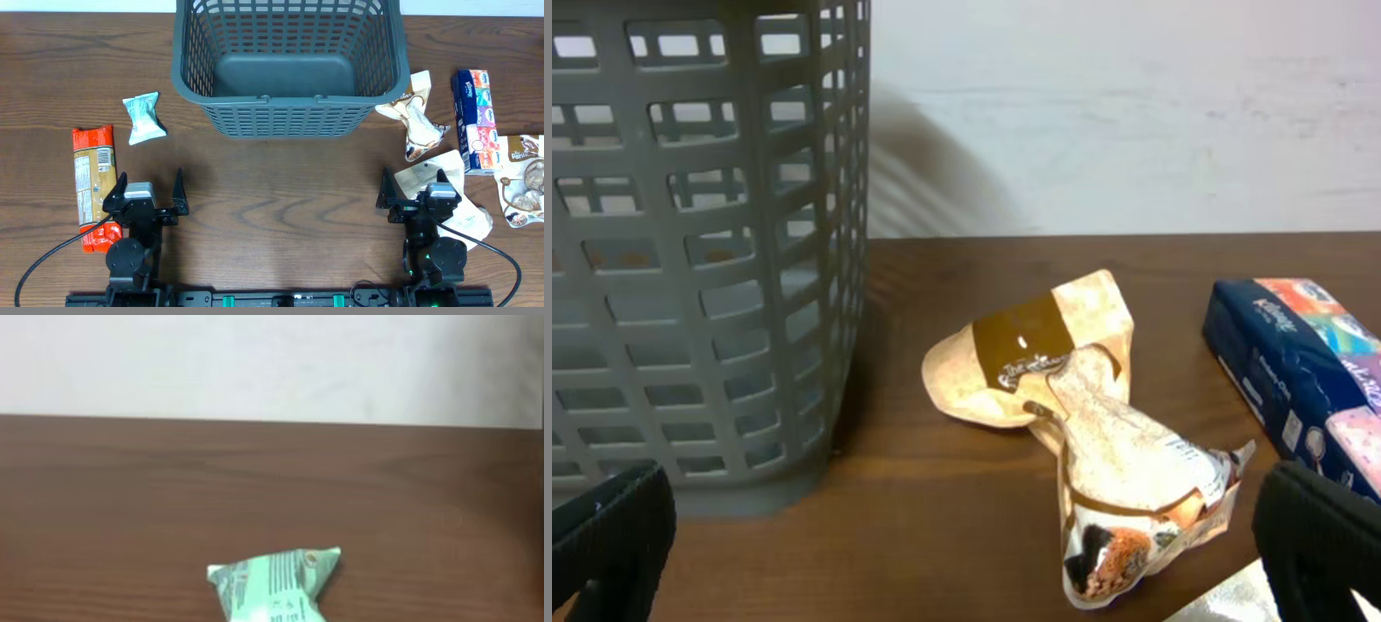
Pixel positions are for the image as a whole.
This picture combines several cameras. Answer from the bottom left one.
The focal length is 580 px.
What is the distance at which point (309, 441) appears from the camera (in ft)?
2.014

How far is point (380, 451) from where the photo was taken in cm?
57.7

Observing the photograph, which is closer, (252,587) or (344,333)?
(252,587)

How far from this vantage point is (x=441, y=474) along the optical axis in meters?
0.523

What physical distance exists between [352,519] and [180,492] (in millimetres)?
161

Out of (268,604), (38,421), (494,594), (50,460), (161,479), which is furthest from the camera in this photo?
(38,421)

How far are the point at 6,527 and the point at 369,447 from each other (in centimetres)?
32.9

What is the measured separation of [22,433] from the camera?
0.696 m

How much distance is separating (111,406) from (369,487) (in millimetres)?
344

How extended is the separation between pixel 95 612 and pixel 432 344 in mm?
399

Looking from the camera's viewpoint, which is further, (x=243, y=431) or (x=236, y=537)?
(x=243, y=431)

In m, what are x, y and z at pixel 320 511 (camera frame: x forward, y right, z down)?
(0.485, 0.042, 0.037)

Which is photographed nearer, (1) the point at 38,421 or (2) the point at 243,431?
(2) the point at 243,431

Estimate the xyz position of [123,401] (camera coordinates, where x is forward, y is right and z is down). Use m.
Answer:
(0.708, -0.163, -0.074)

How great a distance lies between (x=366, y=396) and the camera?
24.65 inches

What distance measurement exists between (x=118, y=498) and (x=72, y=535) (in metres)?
0.063

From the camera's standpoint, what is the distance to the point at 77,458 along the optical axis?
0.624 m

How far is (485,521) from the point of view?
44.4cm

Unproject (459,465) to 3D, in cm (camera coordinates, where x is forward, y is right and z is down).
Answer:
(53.4, 17.9, -0.3)

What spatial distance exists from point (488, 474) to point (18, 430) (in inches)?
20.27

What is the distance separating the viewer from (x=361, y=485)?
0.520 metres

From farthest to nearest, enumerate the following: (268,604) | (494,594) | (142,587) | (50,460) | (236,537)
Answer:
(50,460) > (236,537) > (142,587) > (494,594) > (268,604)

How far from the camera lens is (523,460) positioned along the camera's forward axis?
0.533 meters
